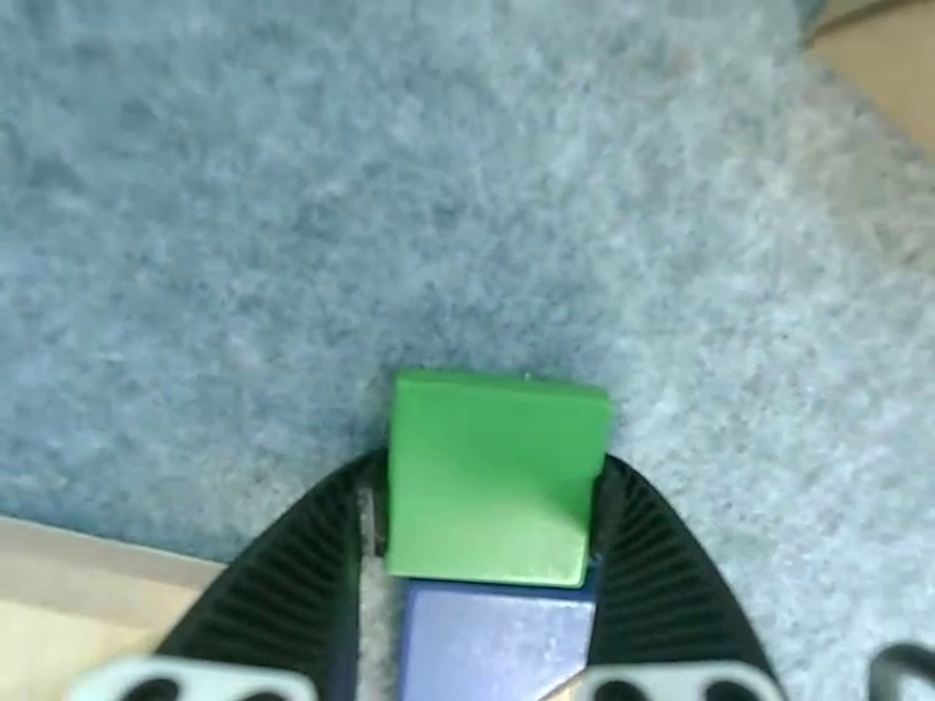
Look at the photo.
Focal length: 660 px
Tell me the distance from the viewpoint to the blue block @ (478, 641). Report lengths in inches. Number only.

4.7

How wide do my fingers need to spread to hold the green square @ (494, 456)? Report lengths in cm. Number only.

3.3

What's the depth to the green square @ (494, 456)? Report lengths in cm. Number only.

10.7

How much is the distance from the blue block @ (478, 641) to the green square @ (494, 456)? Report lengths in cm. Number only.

3.7

